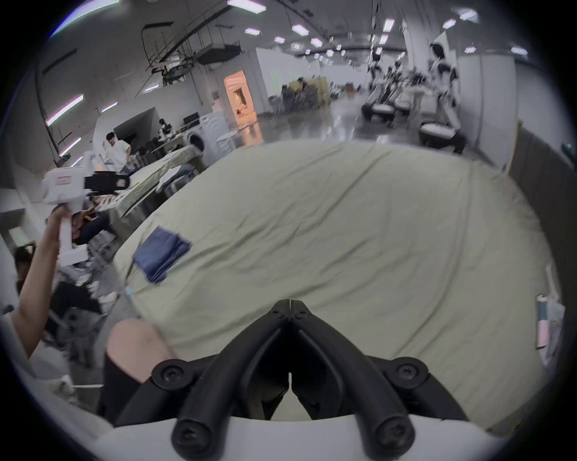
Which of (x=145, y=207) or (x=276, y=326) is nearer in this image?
(x=276, y=326)

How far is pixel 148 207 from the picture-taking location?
137.9 cm

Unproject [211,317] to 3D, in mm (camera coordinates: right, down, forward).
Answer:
(-159, 180, 303)

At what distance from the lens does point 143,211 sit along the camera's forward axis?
131.7cm

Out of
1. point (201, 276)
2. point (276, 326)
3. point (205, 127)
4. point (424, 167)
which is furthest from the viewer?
point (205, 127)

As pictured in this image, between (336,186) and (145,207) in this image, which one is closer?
(336,186)

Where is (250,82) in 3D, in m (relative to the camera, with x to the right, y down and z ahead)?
(-1.572, -6.252, 5.293)

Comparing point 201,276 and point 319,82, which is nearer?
point 201,276

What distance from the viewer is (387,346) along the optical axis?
0.205m

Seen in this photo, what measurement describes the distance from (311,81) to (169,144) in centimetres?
614.2

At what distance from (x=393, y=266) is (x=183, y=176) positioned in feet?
4.993

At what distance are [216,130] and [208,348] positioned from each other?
295.7 cm

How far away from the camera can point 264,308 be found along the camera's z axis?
0.302m

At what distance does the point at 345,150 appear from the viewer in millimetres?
757

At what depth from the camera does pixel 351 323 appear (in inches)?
9.86

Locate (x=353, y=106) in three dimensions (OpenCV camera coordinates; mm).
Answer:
(2360, -4474, 4841)

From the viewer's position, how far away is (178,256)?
1.497ft

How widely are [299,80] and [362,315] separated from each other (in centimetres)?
776.2

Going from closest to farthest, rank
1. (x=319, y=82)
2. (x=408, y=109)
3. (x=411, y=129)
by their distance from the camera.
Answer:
(x=411, y=129) → (x=408, y=109) → (x=319, y=82)

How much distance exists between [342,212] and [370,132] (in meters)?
2.917

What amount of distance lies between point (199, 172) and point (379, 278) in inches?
84.57

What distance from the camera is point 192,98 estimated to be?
5.221m

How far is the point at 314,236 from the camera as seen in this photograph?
0.406 meters
